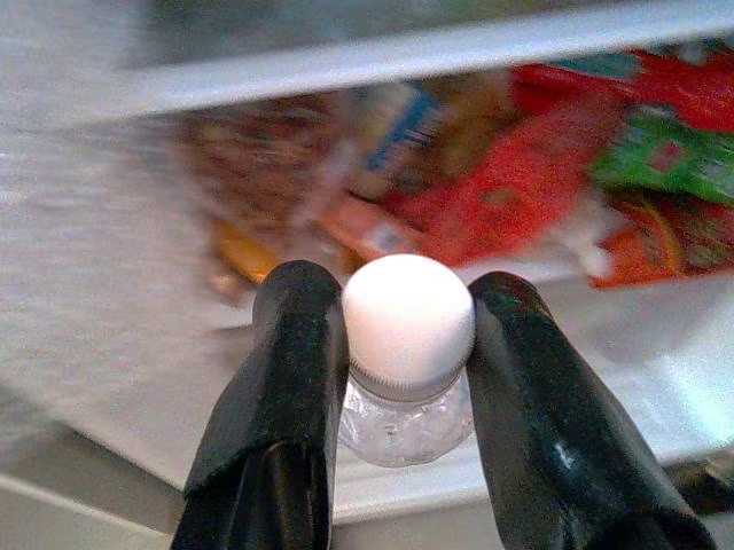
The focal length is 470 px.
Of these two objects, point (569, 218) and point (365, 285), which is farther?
point (569, 218)

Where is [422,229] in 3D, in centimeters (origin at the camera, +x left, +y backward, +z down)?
(-4.5, -41.8, -3.8)

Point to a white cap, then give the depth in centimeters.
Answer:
[410, 312], 8.9 centimeters

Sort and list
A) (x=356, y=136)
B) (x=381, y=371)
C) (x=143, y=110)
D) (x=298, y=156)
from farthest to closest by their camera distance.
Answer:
(x=356, y=136), (x=298, y=156), (x=143, y=110), (x=381, y=371)

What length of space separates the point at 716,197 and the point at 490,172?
186 mm

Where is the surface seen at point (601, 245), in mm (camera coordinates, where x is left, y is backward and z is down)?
(-190, -387, -22)

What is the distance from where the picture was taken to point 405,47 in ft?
0.793

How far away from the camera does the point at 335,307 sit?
0.084 m

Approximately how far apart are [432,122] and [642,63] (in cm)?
15.7

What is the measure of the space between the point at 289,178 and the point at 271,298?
25.6 cm

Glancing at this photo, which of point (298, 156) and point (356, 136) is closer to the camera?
point (298, 156)

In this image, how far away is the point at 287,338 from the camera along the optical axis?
0.225 ft

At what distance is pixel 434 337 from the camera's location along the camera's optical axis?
3.46 inches

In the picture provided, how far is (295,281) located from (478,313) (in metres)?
0.035

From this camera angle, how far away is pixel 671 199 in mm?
393

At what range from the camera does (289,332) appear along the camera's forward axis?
70 mm

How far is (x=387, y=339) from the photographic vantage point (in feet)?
0.290

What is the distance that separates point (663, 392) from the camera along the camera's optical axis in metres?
0.628
